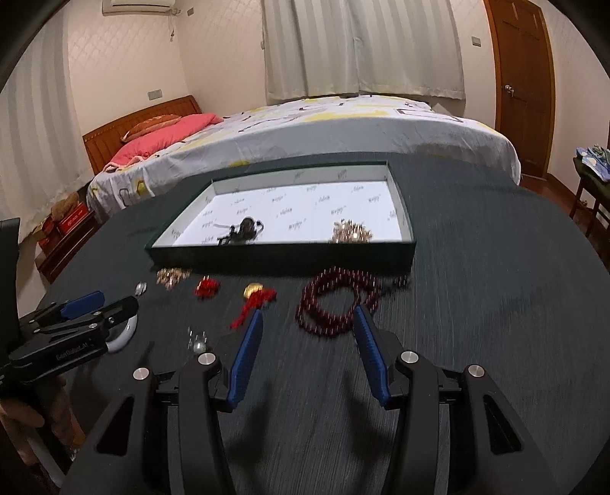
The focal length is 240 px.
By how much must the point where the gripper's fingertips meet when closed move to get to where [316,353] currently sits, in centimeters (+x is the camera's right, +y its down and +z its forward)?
(0.5, 3.6, 3.5)

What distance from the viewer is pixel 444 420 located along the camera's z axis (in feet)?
0.339

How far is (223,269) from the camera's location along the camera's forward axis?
0.833ft

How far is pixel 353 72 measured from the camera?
1392 mm

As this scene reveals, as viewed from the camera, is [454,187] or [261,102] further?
[261,102]

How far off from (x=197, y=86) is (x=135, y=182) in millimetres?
1682

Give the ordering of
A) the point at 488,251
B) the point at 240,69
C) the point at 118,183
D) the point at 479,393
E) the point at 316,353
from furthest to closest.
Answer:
the point at 240,69 → the point at 118,183 → the point at 488,251 → the point at 316,353 → the point at 479,393

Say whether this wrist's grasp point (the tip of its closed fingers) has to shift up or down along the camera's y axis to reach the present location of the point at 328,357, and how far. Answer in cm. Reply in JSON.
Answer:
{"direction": "down", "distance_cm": 3.8}

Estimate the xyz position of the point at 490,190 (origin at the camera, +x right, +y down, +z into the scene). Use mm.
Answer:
(312, -112, 300)

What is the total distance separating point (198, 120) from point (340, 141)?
1372mm

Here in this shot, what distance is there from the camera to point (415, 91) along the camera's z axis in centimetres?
134.4

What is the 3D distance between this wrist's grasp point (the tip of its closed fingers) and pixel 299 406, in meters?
0.066

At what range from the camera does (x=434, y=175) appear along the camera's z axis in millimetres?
370

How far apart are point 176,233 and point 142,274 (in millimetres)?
87

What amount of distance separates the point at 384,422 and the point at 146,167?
110.0 cm

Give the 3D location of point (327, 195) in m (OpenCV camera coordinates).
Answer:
(0.030, -0.092, 0.346)

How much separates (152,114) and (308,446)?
225.5cm

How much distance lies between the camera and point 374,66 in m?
1.305

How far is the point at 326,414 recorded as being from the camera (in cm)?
12.7

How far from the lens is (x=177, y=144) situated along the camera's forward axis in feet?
3.298

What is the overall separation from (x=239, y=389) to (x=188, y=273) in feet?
0.748

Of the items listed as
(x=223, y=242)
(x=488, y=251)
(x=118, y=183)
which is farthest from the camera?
(x=118, y=183)

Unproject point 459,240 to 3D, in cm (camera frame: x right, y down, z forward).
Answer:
(17.3, -1.8, 22.8)

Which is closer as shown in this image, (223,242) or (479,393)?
(479,393)

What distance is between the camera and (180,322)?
20.3 centimetres

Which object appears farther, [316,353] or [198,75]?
[198,75]

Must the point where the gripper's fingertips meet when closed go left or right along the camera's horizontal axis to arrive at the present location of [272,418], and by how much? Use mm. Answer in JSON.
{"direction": "left", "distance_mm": 25}
